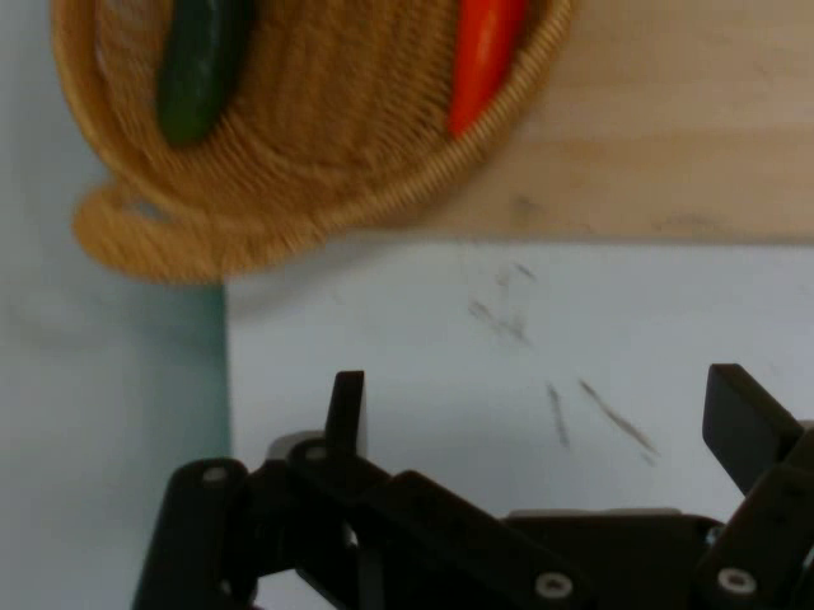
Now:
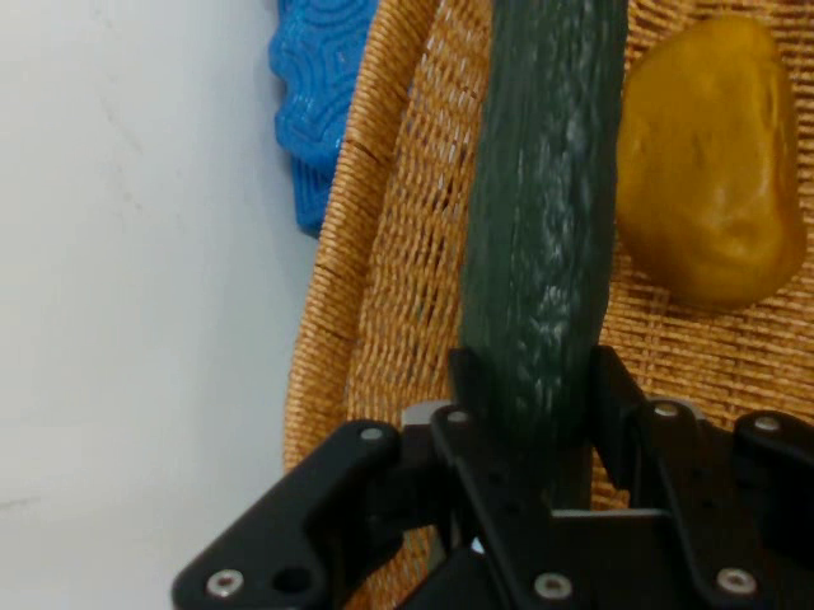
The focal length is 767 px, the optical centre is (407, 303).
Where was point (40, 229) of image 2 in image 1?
out of view
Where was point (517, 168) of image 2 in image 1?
out of view
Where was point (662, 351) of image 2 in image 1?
out of view
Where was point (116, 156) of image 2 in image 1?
out of view
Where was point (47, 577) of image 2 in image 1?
out of view
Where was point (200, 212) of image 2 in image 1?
out of view
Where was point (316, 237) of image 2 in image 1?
out of view
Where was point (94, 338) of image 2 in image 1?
out of view
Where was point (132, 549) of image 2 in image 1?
out of view
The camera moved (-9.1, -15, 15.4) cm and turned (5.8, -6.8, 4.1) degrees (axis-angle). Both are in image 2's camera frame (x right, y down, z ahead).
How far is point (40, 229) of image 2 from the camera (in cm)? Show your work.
Same point in image 1: out of view, so can't triangulate
Depth ≈ 35.0 cm
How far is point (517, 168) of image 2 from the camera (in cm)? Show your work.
Same point in image 1: out of view, so can't triangulate
Depth ≈ 18.0 cm
